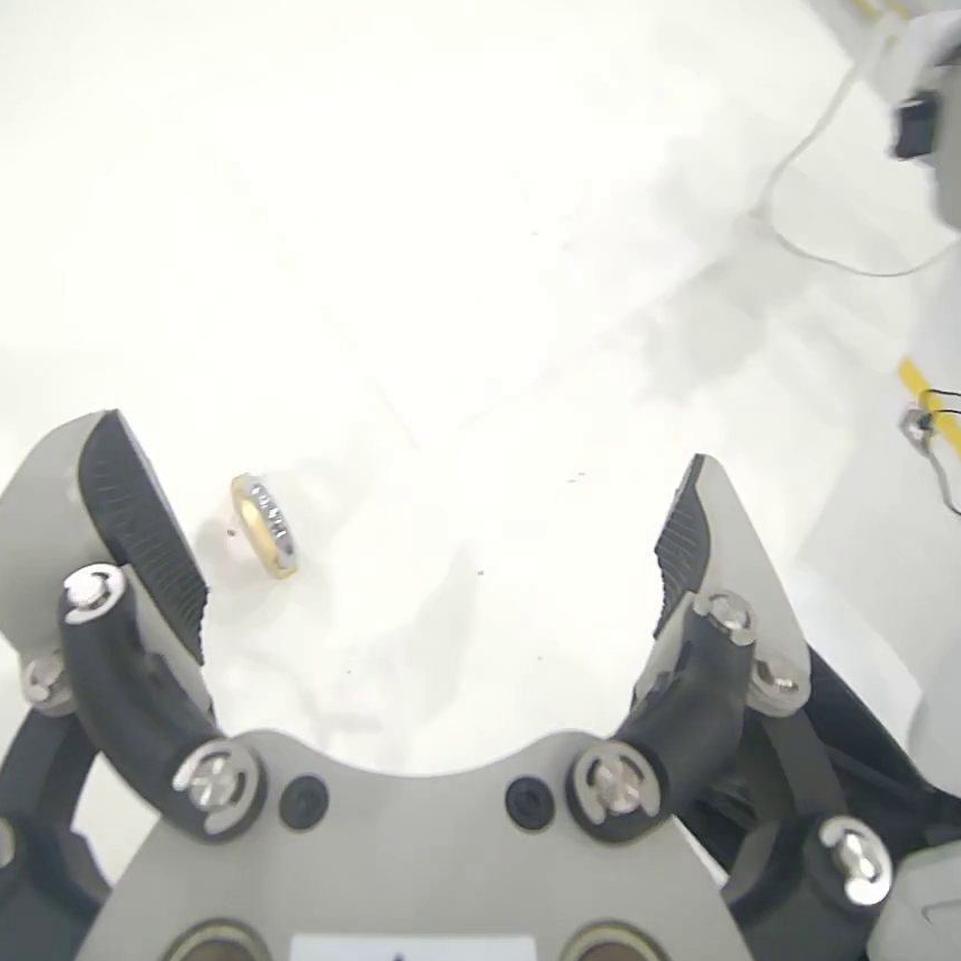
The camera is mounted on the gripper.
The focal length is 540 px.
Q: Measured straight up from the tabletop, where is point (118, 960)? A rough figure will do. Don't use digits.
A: Nineteen centimetres
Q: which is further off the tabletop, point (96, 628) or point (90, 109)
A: Point (96, 628)
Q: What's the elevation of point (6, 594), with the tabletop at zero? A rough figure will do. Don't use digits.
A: Sixteen centimetres
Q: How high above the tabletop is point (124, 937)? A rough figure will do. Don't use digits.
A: Nineteen centimetres
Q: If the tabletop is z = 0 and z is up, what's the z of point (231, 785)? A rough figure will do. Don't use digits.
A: Nineteen centimetres
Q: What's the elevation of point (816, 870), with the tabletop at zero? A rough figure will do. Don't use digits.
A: Twenty-one centimetres
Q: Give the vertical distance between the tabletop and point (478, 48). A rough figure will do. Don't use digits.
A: Zero centimetres
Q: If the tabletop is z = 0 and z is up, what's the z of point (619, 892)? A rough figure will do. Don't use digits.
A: Twenty centimetres
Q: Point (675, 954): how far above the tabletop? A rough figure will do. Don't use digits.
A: Twenty-one centimetres
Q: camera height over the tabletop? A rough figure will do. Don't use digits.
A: Twenty-six centimetres
